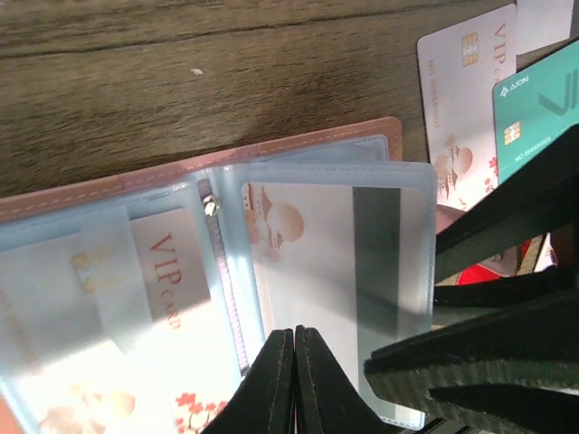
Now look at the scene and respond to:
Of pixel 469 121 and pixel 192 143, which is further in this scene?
pixel 469 121

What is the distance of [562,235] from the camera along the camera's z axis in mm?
100

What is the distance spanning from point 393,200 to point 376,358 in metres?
0.042

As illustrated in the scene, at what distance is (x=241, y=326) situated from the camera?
12.6 centimetres

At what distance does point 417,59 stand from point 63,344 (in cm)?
14.9

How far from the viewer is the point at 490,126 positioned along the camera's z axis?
161 millimetres

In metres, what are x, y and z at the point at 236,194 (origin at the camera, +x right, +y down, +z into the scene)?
(-0.018, -0.008, 0.111)

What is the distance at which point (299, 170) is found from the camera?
0.101m

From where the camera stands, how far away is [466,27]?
0.138 metres

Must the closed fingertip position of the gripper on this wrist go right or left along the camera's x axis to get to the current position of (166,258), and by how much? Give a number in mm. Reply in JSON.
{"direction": "left", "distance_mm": 37}

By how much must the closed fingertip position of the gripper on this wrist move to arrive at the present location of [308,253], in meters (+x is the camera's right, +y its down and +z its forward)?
(0.004, -0.024, 0.013)

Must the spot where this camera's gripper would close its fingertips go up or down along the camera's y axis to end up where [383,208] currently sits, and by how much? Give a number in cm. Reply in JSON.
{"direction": "up", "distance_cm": 3.8}

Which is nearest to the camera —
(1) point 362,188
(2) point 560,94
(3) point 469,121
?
(1) point 362,188

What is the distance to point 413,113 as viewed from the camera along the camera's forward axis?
0.141m

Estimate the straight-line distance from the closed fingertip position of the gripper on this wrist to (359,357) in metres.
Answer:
0.023

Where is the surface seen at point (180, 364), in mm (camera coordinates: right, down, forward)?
(-37, 47, 114)

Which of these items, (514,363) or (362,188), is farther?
(362,188)

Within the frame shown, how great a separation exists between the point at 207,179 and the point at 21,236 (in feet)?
0.159

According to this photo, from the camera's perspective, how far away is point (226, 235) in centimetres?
11.4

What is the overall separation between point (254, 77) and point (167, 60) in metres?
0.026

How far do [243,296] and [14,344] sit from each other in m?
0.064

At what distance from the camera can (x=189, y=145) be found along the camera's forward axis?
0.349 ft

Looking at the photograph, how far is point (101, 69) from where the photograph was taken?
91 millimetres

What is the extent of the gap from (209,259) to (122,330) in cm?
3.2

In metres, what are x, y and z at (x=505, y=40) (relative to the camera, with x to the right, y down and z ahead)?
(0.090, -0.076, 0.148)

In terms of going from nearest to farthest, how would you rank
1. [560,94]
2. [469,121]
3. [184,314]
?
1. [184,314]
2. [469,121]
3. [560,94]
